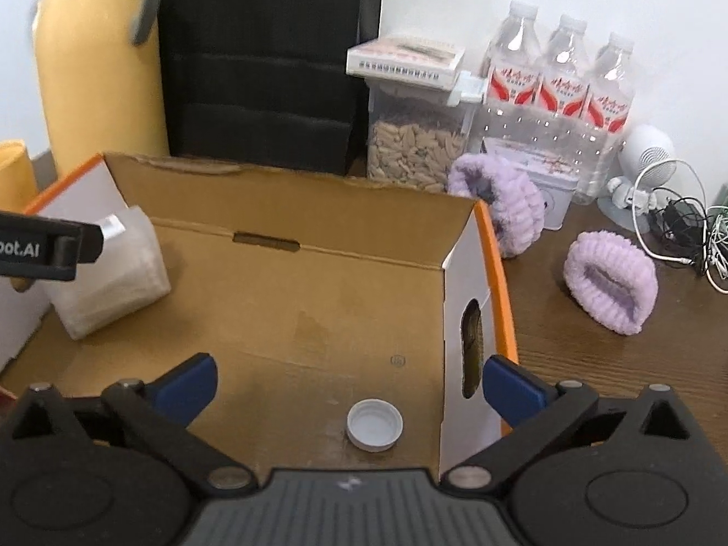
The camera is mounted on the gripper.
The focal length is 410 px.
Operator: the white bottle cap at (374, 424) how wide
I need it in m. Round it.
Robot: 0.03 m
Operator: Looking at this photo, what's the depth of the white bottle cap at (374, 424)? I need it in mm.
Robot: 213 mm
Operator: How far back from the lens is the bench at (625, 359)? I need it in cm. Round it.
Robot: 27 cm
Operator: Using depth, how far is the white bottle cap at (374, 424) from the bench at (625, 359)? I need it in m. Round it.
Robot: 0.21 m
